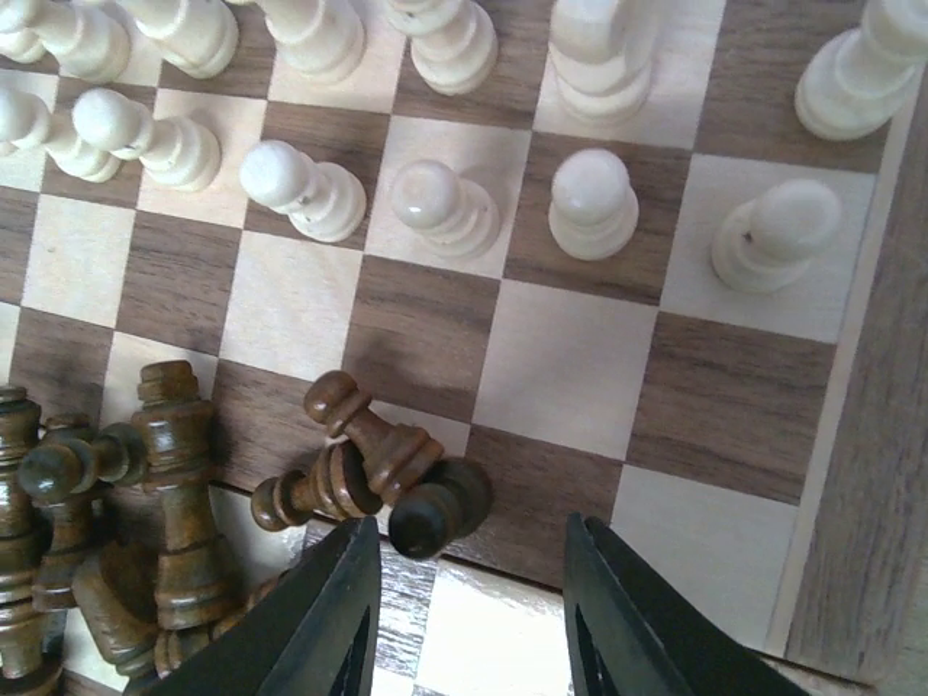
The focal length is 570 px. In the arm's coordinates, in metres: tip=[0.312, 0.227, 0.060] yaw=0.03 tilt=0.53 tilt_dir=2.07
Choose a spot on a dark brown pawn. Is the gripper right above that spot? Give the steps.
Dark brown pawn: pixel (400, 453)
Going straight down, the gripper lands at: (484, 534)
Error right in the picture ≈ -0.014 m
Error up in the picture ≈ 0.015 m
Picture right, in the arm's axes = (cos(yaw), sin(yaw)) = (cos(0.03), sin(0.03)) = (1.000, 0.030)
Picture up, in the arm's axes = (-sin(yaw), cos(yaw)) = (-0.030, 1.000)
Move = error right × picture right + error up × picture up = -0.014 × (1.000, 0.030) + 0.015 × (-0.030, 1.000) = (-0.014, 0.015) m
Target = tip + move = (0.312, 0.227) + (-0.014, 0.015) = (0.298, 0.242) m
Distance to move = √((-0.014)² + 0.015²) = 0.021 m
Lined up (within 0.02 m)? 0.021 ≥ 0.02, so no
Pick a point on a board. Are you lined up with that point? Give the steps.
Board: pixel (630, 392)
Going straight down, the gripper lands at: (484, 534)
Error right in the picture ≈ 0.026 m
Error up in the picture ≈ 0.026 m
Picture right, in the arm's axes = (cos(yaw), sin(yaw)) = (cos(0.03), sin(0.03)) = (1.000, 0.030)
Picture up, in the arm's axes = (-sin(yaw), cos(yaw)) = (-0.030, 1.000)
Move = error right × picture right + error up × picture up = 0.026 × (1.000, 0.030) + 0.026 × (-0.030, 1.000) = (0.025, 0.027) m
Target = tip + move = (0.312, 0.227) + (0.025, 0.027) = (0.337, 0.254) m
Distance to move = √(0.025² + 0.027²) = 0.037 m
Lined up (within 0.02 m)? 0.037 ≥ 0.02, so no
